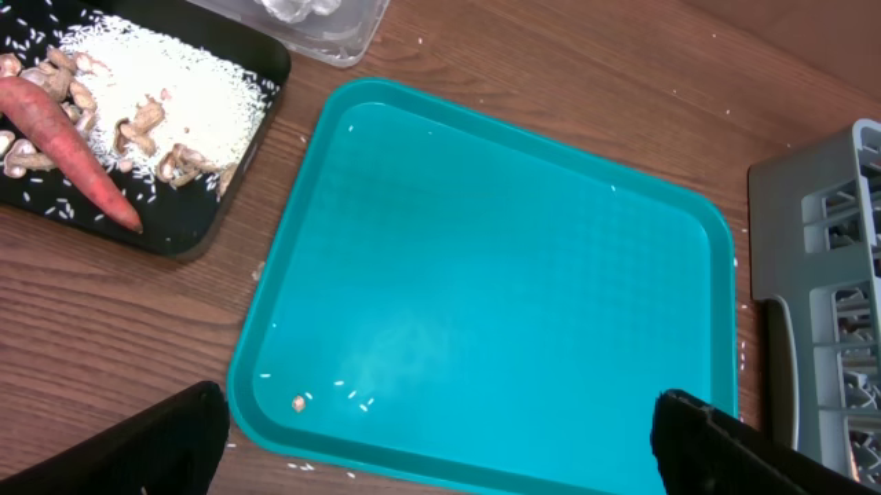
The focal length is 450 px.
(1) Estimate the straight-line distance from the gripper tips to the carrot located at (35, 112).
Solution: 35.3 cm
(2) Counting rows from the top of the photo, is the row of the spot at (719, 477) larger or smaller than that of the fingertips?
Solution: larger
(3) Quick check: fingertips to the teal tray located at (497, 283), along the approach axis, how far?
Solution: 25.0 cm
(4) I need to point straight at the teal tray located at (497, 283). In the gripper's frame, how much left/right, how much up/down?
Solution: 4.6 cm right / 11.7 cm down
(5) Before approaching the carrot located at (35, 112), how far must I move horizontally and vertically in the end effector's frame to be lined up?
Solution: 26.7 cm left / 2.5 cm up
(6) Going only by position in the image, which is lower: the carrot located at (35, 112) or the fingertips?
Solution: the fingertips
